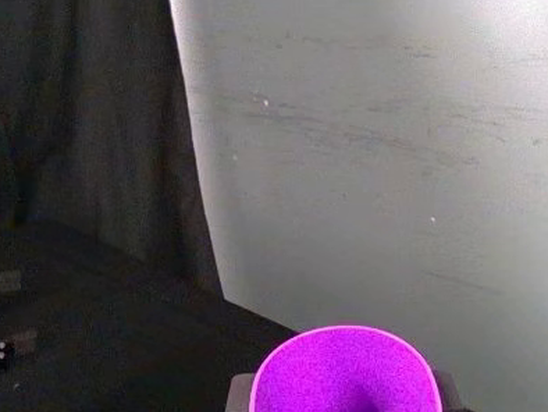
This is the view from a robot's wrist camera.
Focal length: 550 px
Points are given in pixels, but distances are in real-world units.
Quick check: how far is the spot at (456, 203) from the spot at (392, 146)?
As the crow flies, the spot at (456, 203) to the spot at (392, 146) is 12.4 cm.

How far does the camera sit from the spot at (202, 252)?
From where the picture was taken, the spot at (202, 252) is about 102.9 cm away.

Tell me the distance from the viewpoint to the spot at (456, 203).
The distance from the camera to the spot at (456, 203) is 76.0 cm.

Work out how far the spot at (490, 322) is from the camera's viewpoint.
From the viewpoint of this photo, the spot at (490, 322) is 78.7 cm away.

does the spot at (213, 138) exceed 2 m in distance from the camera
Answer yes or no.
no

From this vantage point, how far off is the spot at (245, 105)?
The spot at (245, 105) is at a depth of 97.5 cm.

